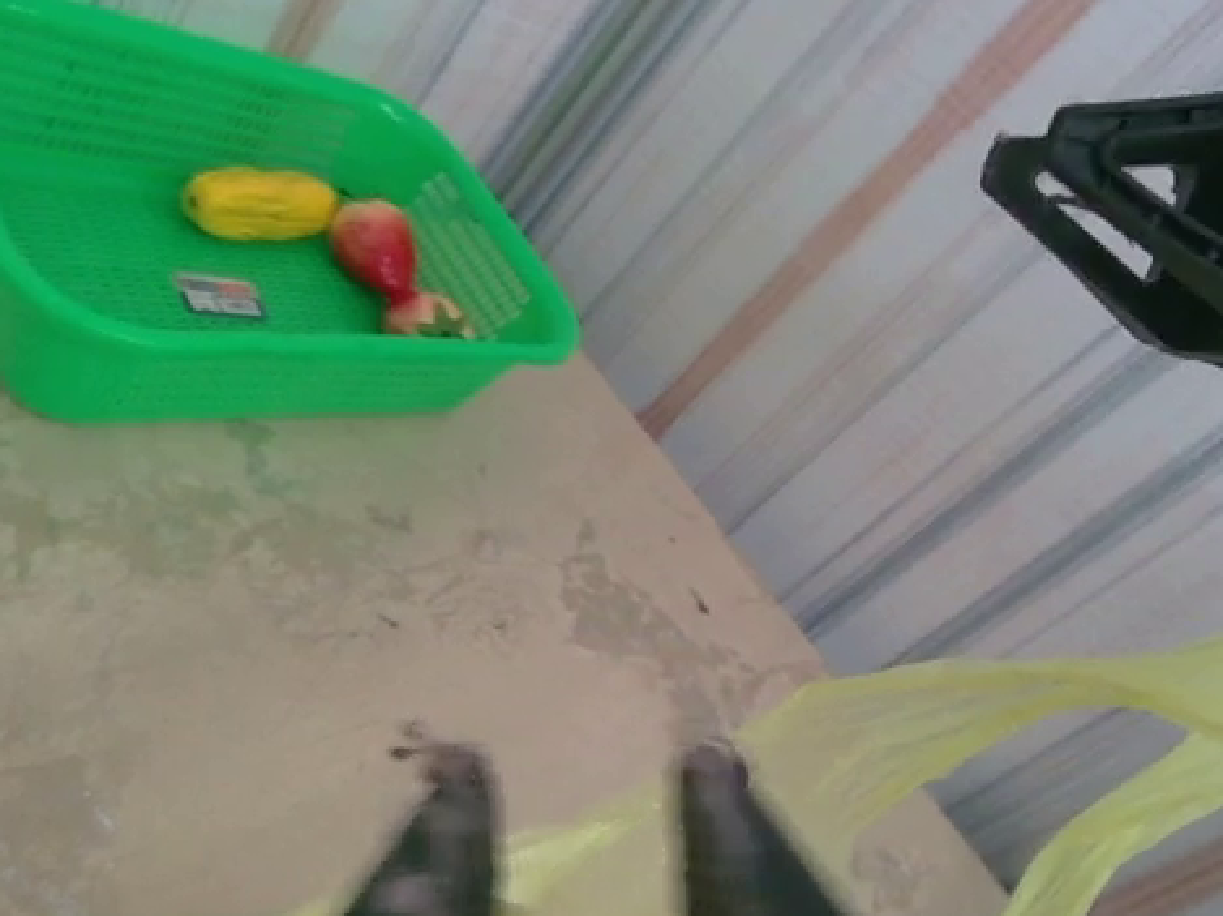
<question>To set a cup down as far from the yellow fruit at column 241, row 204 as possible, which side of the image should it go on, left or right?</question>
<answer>right</answer>
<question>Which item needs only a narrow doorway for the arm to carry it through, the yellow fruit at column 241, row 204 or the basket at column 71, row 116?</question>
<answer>the yellow fruit</answer>
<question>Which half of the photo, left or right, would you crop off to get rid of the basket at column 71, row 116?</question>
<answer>left</answer>
